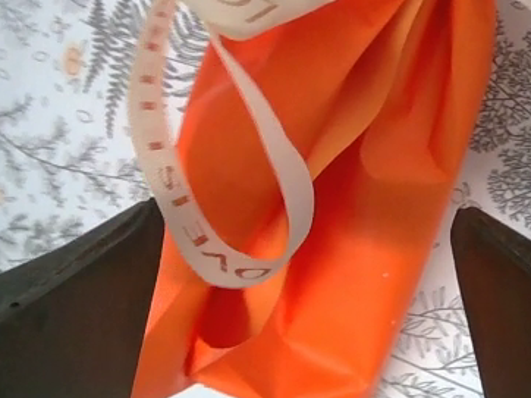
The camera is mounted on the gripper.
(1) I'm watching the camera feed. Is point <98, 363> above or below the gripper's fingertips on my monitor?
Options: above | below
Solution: below
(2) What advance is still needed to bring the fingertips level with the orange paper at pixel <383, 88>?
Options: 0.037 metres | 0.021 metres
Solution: 0.037 metres
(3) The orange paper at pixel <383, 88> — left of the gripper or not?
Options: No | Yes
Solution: No
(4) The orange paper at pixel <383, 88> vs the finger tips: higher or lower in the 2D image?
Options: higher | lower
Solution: higher
